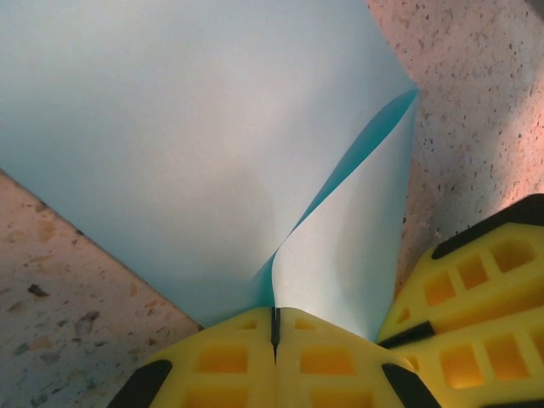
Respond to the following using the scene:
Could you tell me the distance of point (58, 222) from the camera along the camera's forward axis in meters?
0.066

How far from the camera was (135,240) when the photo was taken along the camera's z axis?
74mm

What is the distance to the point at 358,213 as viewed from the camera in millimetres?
107

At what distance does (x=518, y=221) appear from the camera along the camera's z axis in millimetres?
97

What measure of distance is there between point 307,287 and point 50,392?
0.067 m

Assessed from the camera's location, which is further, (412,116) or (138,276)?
(412,116)

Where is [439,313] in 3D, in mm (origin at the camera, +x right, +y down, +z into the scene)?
(51, 33, 100)

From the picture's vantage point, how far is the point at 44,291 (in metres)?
0.066

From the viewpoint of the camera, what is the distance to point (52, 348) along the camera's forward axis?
0.068 metres

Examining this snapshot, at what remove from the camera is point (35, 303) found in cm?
6.6

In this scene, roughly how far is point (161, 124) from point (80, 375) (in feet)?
0.190

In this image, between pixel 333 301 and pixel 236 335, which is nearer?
pixel 236 335

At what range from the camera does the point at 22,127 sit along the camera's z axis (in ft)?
0.198

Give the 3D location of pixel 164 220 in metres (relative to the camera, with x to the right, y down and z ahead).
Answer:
(-0.025, 0.004, 0.076)

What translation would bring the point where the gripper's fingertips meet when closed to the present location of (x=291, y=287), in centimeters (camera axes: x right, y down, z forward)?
(0.4, -1.0, 0.4)

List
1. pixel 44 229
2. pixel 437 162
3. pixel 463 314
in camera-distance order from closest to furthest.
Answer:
pixel 44 229 → pixel 463 314 → pixel 437 162

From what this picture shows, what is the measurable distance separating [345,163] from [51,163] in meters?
0.075

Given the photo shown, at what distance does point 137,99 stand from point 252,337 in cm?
5.6

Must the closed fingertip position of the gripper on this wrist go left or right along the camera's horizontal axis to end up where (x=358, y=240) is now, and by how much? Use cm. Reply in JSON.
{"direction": "right", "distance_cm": 2.7}

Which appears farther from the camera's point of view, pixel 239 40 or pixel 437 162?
pixel 437 162

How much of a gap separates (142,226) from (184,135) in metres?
0.023

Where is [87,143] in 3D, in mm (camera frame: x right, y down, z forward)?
(-37, -12, 66)

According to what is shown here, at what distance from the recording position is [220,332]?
74 mm

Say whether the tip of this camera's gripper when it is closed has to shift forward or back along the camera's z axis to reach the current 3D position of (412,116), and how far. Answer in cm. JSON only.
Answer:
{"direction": "forward", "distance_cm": 2.1}

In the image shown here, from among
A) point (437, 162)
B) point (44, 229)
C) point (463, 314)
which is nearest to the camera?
point (44, 229)

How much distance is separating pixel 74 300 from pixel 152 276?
0.053 feet

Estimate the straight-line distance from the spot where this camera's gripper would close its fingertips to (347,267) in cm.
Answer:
3.0
